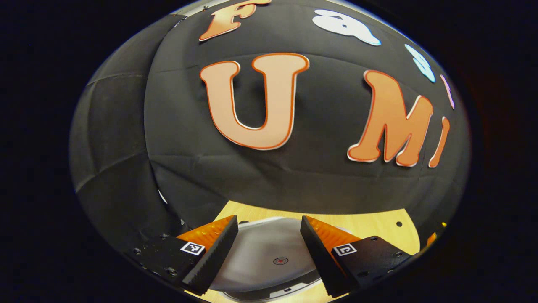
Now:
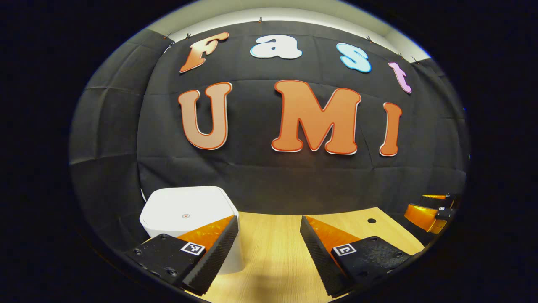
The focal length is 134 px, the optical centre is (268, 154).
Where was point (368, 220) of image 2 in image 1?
[396, 223]
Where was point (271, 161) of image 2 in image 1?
[337, 168]
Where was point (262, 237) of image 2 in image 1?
hidden
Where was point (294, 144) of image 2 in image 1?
[371, 153]
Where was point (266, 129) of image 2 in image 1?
[344, 131]
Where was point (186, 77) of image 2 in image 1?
[210, 46]
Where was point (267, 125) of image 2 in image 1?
[348, 126]
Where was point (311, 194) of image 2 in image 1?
[364, 200]
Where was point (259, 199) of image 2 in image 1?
[311, 204]
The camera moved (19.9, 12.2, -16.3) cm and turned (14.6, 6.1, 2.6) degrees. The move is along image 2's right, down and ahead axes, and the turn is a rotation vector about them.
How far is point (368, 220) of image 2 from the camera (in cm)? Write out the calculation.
In image 1: (396, 223)
Lens distortion: too large to triangulate
Depth ≈ 51.5 cm
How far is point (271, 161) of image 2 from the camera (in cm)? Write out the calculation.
In image 1: (337, 168)
Lens distortion: too large to triangulate
Depth ≈ 57.4 cm
